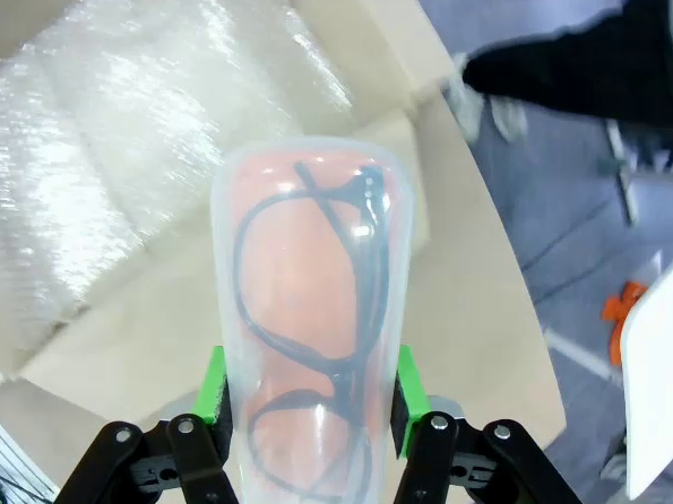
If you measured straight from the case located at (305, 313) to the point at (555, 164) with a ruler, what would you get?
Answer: Approximately 156.6 centimetres.
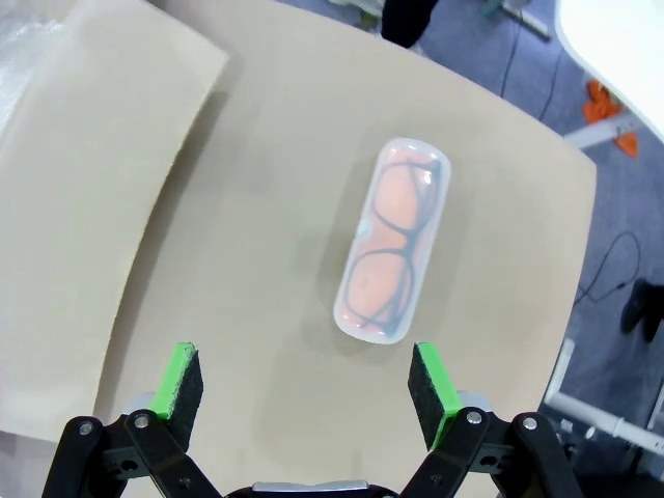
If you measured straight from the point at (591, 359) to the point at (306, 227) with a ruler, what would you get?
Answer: Approximately 161.2 centimetres.
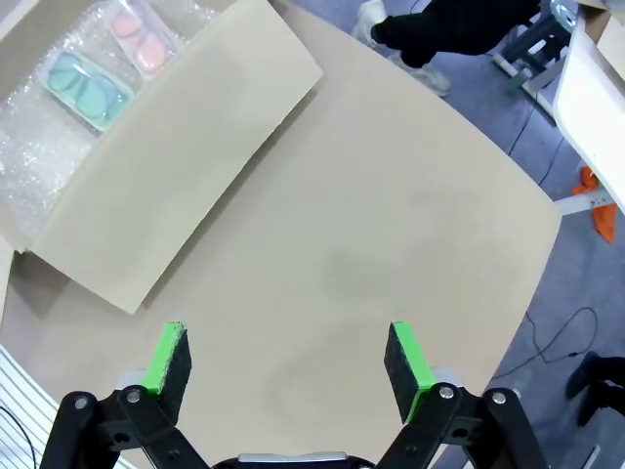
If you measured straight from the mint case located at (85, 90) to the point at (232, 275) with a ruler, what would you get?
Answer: Approximately 28.2 centimetres.
